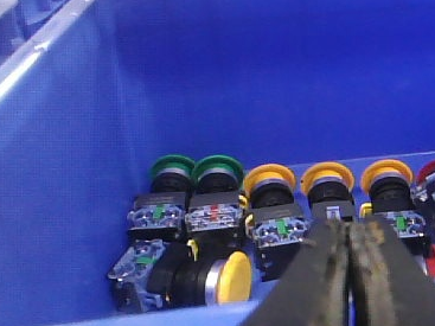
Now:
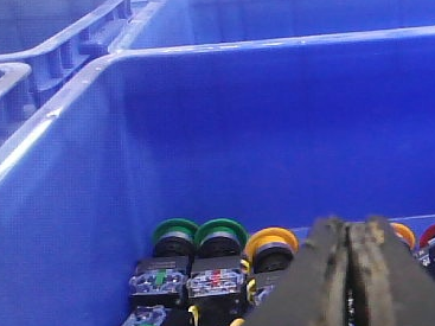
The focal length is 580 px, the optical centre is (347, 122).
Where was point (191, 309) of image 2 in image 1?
[190, 243]
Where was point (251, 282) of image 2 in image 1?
[249, 217]
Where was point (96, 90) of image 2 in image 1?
[86, 23]
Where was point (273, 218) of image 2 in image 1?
[270, 154]
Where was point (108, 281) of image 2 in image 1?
[106, 215]
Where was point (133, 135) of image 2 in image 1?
[126, 70]
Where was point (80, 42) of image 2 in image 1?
out of view
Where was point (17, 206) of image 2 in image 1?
[8, 139]
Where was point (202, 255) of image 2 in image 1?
[200, 190]
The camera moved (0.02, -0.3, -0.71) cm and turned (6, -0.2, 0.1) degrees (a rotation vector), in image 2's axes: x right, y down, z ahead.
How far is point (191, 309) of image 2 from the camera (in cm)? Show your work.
Match in image 1: (190, 243)
Lens distortion: small
With the camera's turn undone = (190, 243) rotated by (-6, 0.2, -0.1) degrees = (188, 308)
Disparity in x = 188 − 191 = -3 px, too small to triangulate
Estimated depth ≈ 35.9 cm
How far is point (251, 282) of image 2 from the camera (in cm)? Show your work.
Match in image 1: (249, 217)
Lens distortion: small
With the camera's turn undone = (249, 217) rotated by (-6, 0.2, -0.1) degrees = (249, 281)
Disparity in x = 249 − 251 = -2 px, too small to triangulate
Estimated depth ≈ 38.0 cm
